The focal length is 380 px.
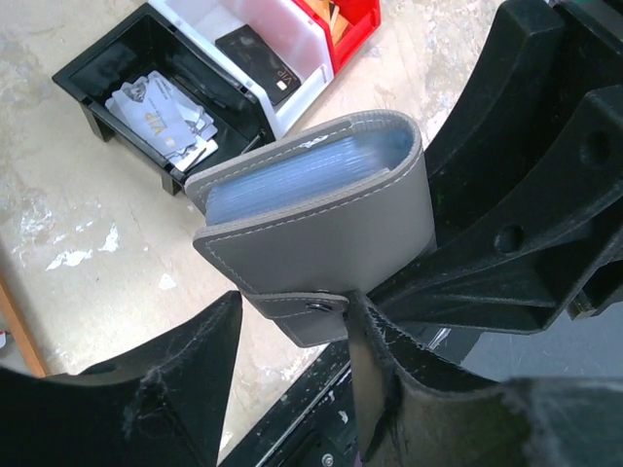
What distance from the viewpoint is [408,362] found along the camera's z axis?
80 millimetres

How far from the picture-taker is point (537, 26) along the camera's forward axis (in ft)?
0.338

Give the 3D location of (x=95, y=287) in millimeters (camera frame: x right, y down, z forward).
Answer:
(-224, 51, 381)

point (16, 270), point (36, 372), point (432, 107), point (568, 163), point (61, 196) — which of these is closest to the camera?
point (568, 163)

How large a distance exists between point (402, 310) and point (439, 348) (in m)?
0.384

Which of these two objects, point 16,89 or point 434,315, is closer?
point 434,315

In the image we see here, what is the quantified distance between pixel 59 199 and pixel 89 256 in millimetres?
65

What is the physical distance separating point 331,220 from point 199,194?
4.6 centimetres

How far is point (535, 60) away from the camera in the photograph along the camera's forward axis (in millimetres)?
109

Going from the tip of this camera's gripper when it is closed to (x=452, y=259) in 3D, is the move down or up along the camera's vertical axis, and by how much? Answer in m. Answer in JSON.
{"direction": "up", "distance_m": 0.017}

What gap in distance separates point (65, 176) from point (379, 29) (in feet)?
1.506

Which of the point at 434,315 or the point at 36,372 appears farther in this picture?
the point at 36,372

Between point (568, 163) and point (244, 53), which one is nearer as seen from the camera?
point (568, 163)

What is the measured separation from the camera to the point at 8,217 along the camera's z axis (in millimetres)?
366

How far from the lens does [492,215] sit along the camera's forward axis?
0.114 m

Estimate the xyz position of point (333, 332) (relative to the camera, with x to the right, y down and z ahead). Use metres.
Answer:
(0.008, 0.043, 0.170)

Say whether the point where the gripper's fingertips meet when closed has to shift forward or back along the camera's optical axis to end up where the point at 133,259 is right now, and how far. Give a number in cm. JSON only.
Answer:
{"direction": "forward", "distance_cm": 24.9}

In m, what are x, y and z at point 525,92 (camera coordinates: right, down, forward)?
(0.065, -0.045, 0.117)

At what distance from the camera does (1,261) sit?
0.358 metres

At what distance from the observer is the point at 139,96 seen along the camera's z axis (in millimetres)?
410

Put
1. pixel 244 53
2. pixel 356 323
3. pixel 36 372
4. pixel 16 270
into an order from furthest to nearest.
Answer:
pixel 244 53 > pixel 16 270 > pixel 36 372 > pixel 356 323

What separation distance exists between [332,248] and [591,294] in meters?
0.098

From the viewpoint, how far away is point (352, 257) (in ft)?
0.402

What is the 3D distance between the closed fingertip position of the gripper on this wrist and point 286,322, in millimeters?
13

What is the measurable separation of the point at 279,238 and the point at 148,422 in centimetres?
5.7

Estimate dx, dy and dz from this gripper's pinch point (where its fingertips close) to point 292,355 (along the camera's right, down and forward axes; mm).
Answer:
(-19, 112, 290)

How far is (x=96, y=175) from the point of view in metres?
0.398
